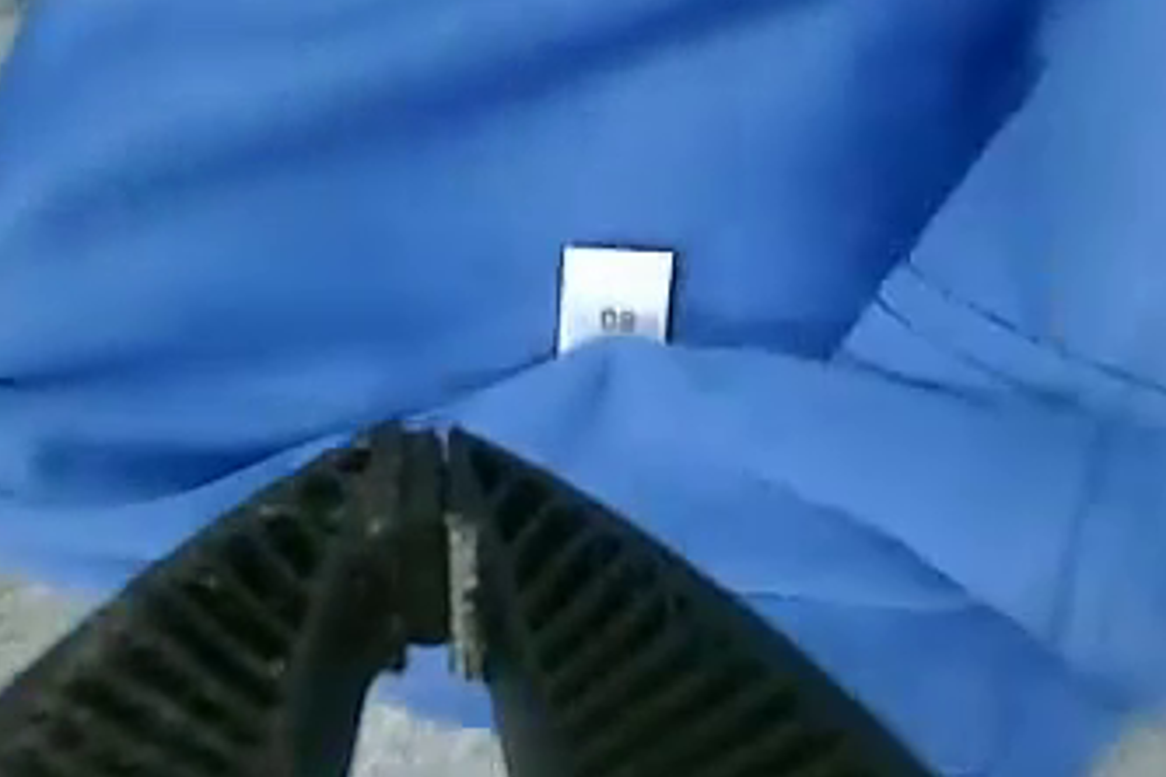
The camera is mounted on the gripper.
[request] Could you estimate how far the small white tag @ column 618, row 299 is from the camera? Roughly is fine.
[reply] Approx. 22 centimetres.
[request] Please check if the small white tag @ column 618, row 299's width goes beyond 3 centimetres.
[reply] Nope.
